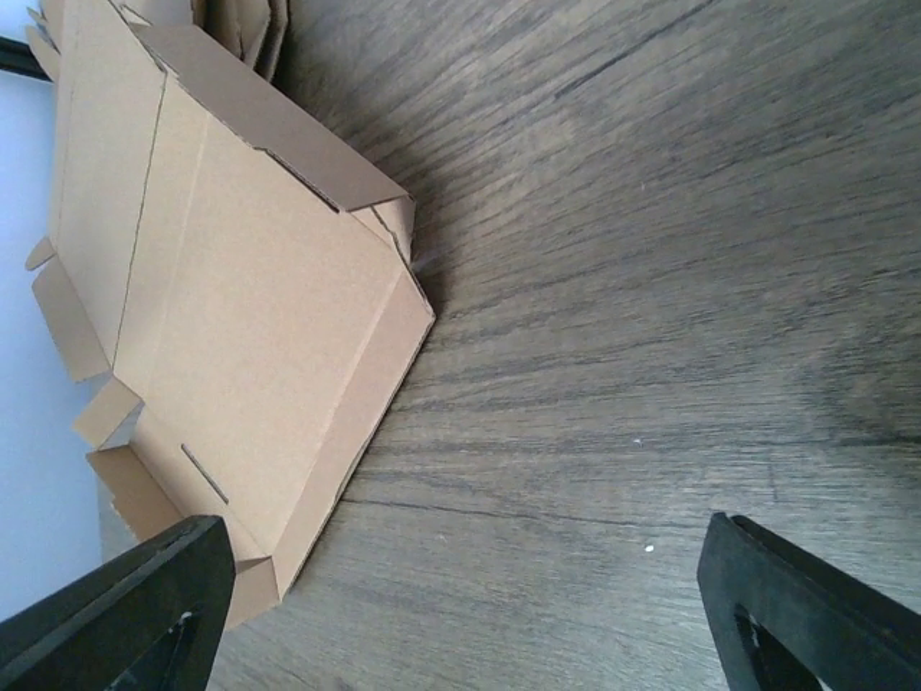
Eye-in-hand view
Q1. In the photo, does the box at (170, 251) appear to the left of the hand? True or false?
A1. true

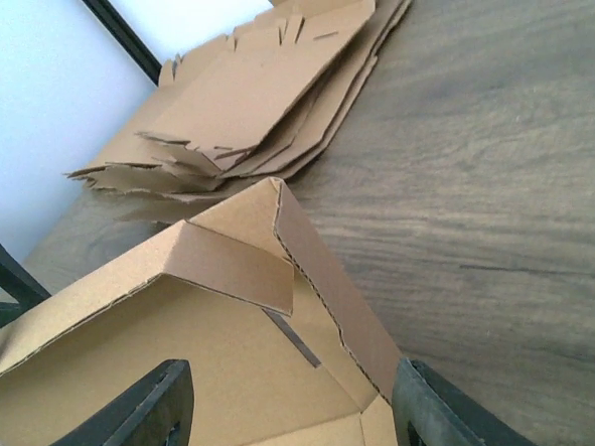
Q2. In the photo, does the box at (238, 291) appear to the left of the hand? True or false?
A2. true

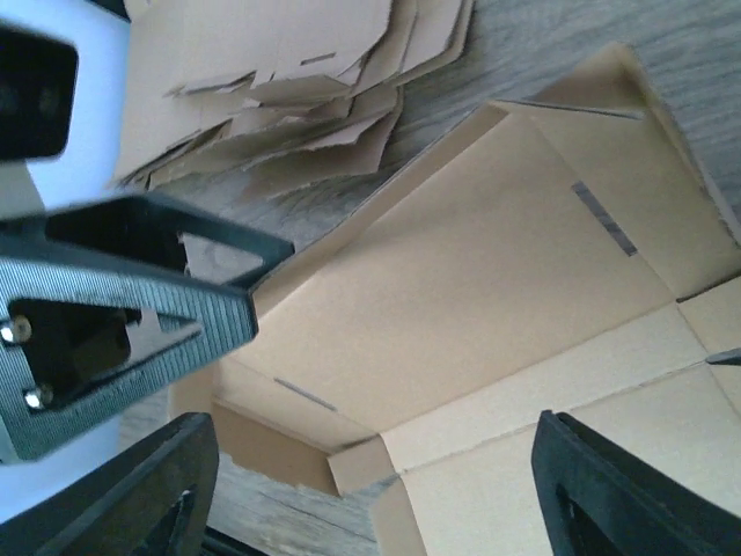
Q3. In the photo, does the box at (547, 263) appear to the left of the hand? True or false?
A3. false

